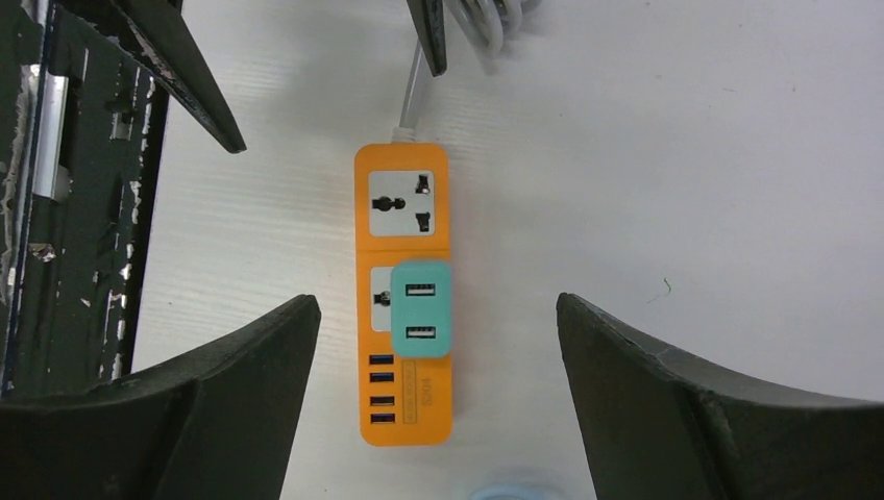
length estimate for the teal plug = 4.1 centimeters
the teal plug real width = 2.5 centimeters
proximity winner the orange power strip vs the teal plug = the teal plug
